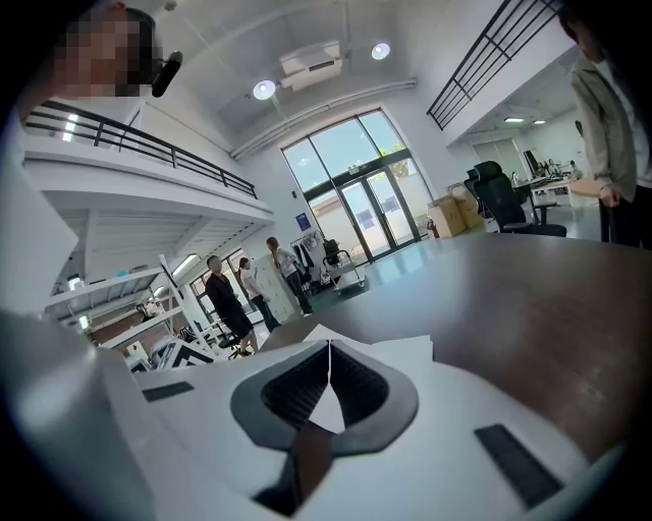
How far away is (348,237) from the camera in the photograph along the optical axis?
431.1cm

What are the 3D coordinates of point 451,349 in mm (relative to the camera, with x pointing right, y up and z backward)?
(245, -173, -239)

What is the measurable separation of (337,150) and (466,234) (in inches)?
161.03

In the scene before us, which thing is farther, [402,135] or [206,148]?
[402,135]

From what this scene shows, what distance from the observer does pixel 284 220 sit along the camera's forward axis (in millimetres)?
4061

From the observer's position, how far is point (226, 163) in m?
3.189

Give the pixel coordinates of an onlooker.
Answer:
(609, 123)

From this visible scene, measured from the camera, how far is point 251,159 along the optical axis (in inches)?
151.11

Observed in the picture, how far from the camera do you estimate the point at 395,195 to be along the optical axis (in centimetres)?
404.9

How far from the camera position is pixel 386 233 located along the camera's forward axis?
423.0cm

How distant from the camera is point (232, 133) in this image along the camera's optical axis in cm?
335.1

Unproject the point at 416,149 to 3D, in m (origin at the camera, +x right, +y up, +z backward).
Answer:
(2.448, 3.298, -3.462)

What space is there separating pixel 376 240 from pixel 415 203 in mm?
1643

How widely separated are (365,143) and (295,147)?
6.875ft

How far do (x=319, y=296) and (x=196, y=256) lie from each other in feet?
10.152

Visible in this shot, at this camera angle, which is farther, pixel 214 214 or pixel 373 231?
pixel 373 231

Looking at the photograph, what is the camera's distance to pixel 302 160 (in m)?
4.033

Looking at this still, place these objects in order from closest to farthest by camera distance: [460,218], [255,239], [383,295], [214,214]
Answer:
[383,295], [214,214], [460,218], [255,239]
